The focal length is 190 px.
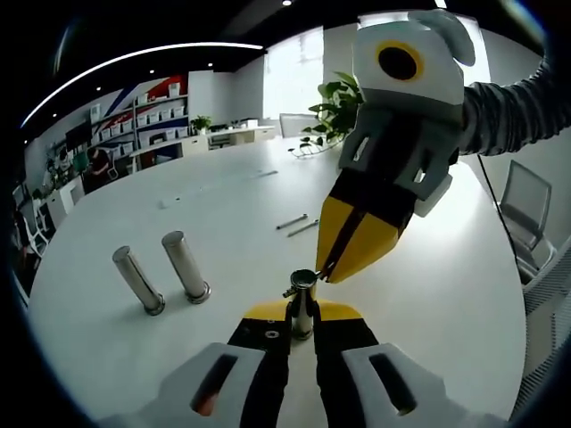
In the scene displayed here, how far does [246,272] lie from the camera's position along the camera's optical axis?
17.8 cm

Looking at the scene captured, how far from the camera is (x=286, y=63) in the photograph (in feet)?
9.290

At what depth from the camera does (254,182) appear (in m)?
0.410

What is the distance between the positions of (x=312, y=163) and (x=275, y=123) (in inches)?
144.70

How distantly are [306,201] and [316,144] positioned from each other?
346 millimetres

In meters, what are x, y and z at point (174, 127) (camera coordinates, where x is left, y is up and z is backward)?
(3.125, 2.310, -3.600)

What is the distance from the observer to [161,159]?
11.766ft

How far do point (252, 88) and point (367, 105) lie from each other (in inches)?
195.89

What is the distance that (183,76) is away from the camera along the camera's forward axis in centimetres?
321.1

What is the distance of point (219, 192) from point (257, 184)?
85mm

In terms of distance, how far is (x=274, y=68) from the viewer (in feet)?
10.138

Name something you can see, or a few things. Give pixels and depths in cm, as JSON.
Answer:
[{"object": "pin", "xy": [303, 304], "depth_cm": 10.0}]

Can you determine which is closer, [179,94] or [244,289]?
[244,289]

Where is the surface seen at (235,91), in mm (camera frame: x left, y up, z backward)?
(1796, 3624, -4272)

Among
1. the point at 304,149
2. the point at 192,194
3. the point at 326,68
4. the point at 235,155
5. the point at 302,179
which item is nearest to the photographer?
the point at 192,194

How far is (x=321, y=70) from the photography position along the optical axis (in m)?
2.414

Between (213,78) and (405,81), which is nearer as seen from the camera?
(405,81)

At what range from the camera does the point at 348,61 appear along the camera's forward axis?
1871mm
